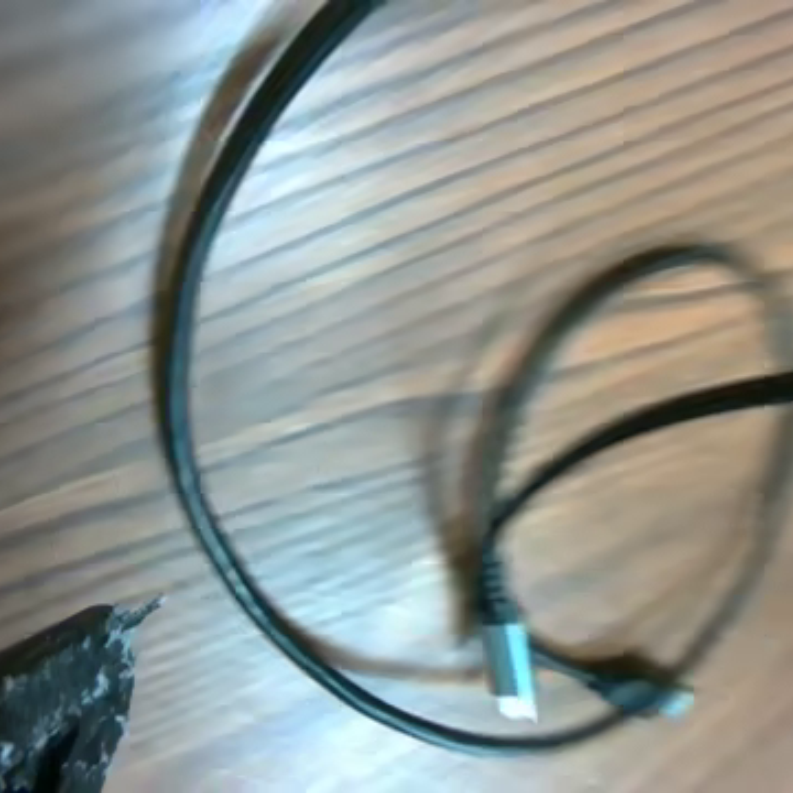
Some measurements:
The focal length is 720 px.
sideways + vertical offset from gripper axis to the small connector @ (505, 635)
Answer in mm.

right by 6; down by 71

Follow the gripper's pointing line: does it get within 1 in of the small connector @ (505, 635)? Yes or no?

no

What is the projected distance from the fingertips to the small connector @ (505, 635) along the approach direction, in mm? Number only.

75

